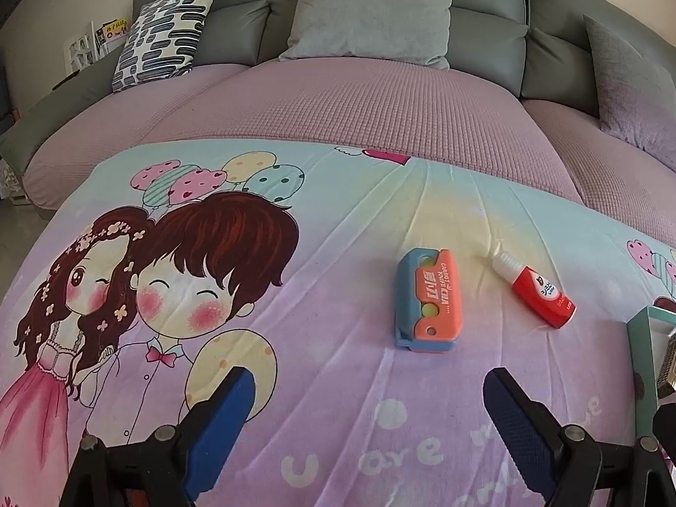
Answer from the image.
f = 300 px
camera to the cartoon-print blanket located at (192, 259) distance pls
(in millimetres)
Somewhere near 204 mm.
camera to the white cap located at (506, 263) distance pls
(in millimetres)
Somewhere near 209 mm.
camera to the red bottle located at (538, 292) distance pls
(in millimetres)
Somewhere near 192 mm.
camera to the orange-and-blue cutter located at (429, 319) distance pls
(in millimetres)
Somewhere near 173 mm.
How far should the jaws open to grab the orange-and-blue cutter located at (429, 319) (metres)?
Something like 0.041 m.
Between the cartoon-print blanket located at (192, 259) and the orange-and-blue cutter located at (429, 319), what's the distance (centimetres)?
approx 17.8 cm
